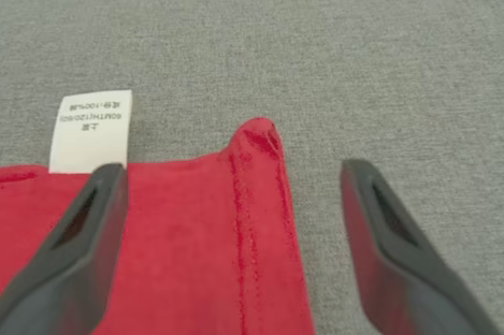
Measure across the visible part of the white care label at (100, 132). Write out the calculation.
Real size ≈ 2.6 cm
Opposite edges: (53, 132), (128, 132)
Size in the image = 128 - 53 = 75 px
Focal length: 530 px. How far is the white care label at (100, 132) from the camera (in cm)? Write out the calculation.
Distance from the camera = focal length × real size / size in the image = 530 × 2.6 / 75 = 18.4 cm
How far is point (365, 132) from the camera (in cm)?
20.2
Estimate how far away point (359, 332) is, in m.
0.147
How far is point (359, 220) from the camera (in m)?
0.094
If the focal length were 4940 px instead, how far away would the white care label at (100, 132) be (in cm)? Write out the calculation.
Distance from the camera = focal length × real size / size in the image = 4940 × 2.6 / 75 = 171.3 cm
